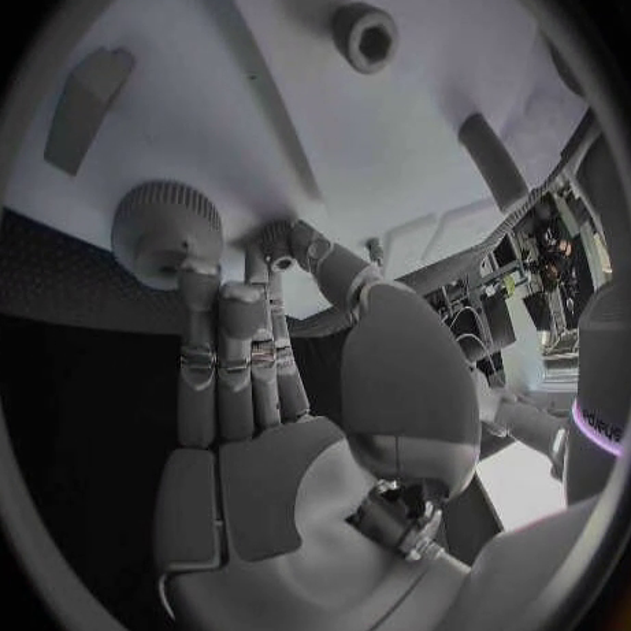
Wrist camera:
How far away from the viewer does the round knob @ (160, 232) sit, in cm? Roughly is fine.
6 centimetres
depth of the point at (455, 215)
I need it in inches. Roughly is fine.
6 inches
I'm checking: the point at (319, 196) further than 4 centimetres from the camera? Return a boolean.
true
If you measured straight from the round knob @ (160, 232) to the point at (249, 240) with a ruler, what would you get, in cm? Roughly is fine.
6 centimetres
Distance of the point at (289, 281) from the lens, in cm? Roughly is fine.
19 centimetres
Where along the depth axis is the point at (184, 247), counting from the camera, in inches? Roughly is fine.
3 inches
